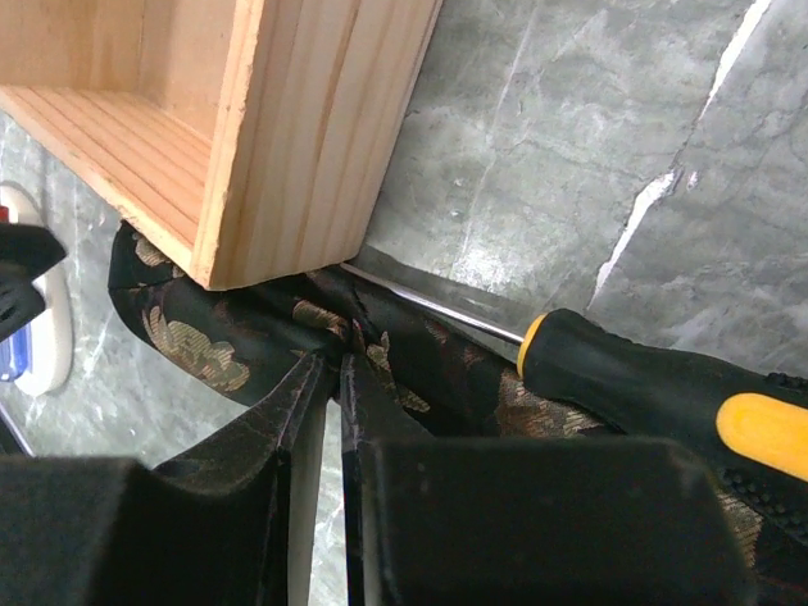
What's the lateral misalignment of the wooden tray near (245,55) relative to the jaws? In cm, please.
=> Left 1.3 centimeters.
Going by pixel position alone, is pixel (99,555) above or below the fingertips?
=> Below.
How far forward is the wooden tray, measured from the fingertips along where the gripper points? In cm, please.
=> 0.8 centimeters.
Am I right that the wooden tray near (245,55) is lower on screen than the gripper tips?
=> No.
